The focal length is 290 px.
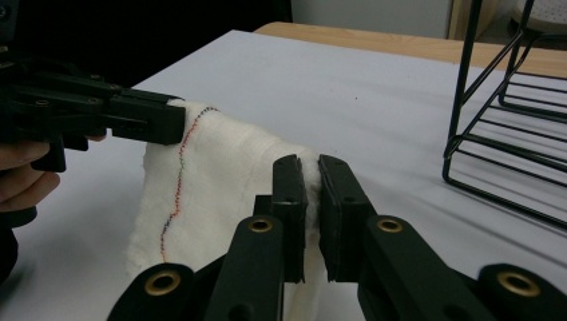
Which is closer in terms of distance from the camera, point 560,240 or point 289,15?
point 560,240

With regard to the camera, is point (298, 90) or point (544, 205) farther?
point (298, 90)

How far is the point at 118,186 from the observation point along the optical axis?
29.3 cm

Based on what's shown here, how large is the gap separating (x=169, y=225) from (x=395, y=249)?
15.7 cm

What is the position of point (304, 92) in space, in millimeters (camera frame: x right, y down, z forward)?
(25, -79, 342)

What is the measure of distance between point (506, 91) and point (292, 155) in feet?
0.767

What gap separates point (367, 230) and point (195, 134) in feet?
0.404

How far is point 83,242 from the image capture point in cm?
24.8

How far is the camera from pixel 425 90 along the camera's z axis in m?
0.292

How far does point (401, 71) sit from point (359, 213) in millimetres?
295

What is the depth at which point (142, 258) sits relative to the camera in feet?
0.649

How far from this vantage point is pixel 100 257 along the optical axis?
9.13 inches

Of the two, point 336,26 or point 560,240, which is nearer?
point 560,240

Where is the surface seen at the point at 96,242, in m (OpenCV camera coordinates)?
(-0.158, 0.070, 0.245)

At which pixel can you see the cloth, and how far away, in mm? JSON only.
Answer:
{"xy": [221, 174], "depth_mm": 155}

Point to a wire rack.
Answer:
(508, 121)

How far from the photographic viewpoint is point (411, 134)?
0.252m

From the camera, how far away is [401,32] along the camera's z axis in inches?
53.33

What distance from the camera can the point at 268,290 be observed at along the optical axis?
0.169ft
